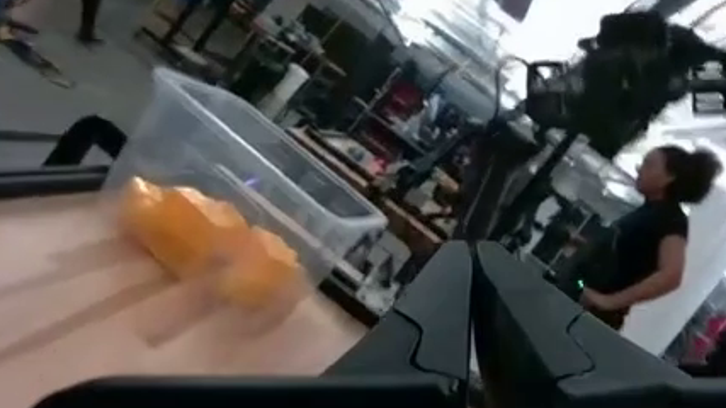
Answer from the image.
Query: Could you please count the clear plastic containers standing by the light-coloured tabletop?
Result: There is one clear plastic container.
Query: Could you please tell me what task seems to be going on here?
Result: Possibly moving items on a table
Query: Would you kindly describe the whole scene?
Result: This is a tilted, somewhat blurry view of a cluttered indoor workspace, with dark gripper jaws in the foreground. A shiny orange item rests on a light-coloured surface beside a clear plastic container. On the right, a person in dark clothing stands near some black equipment.
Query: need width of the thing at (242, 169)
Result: 23.3 cm
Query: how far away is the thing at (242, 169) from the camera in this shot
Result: Looks like 50.5 cm.
